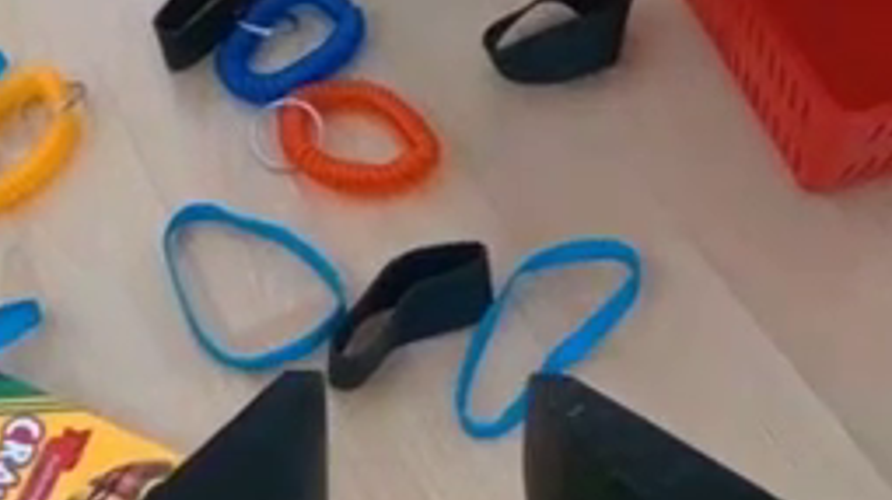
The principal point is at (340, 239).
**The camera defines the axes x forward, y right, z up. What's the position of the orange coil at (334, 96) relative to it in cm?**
(39.5, 0.0, 4.6)

